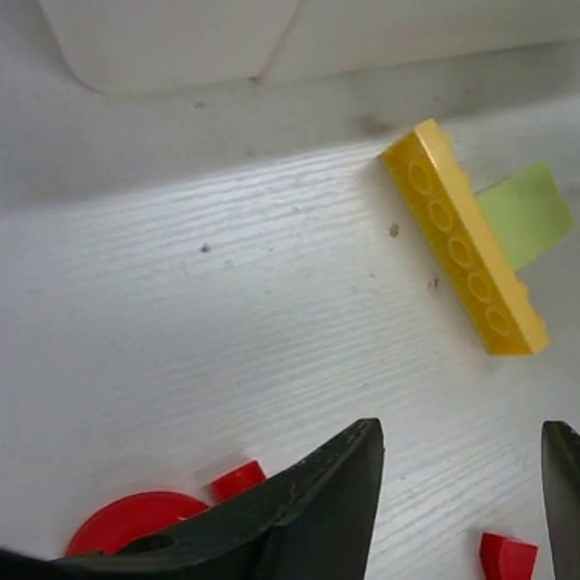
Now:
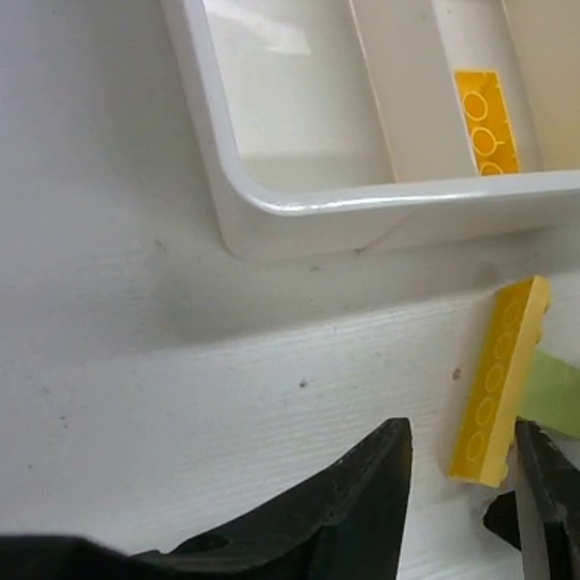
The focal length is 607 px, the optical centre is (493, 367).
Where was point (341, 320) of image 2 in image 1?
[243, 170]
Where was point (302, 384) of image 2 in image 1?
[204, 249]
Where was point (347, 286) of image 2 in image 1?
[246, 127]
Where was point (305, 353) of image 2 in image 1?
[202, 211]
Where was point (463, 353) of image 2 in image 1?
[399, 205]
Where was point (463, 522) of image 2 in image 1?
[417, 398]
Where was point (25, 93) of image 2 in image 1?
out of view
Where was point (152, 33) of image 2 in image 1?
out of view
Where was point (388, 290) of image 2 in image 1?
[300, 130]
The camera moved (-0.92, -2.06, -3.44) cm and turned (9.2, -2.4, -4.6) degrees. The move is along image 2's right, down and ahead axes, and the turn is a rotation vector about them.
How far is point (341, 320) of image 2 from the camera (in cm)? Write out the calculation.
Same point in image 1: (243, 170)
Lens distortion: small
With the camera's turn undone = (243, 170) rotated by (-9.2, 2.4, 4.6) degrees = (293, 258)
Shift in y = 258 - 320 = -62 px
Pixels from centre = 258 - 367 = -109 px
Depth = (focal length * move down - pixels from centre * move ahead) / shift = (607 * (-2.06) - (-109) * (-3.44)) / (-62) = (-1250.42 - 374.96) / (-62) = -1625.38 / (-62) = 26.2 cm
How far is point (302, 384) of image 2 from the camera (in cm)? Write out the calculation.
Same point in image 1: (204, 249)
Lens distortion: small
With the camera's turn undone = (204, 249) rotated by (-9.2, 2.4, 4.6) degrees = (246, 328)
Shift in x = 246 - 302 = -56 px
Pixels from centre = 246 - 493 = -247 px
Depth = (focal length * move right - pixels from centre * move ahead) / shift = (607 * (-0.92) - (-247) * (-3.44)) / (-56) = (-558.44 - 849.68) / (-56) = -1408.12 / (-56) = 25.1 cm
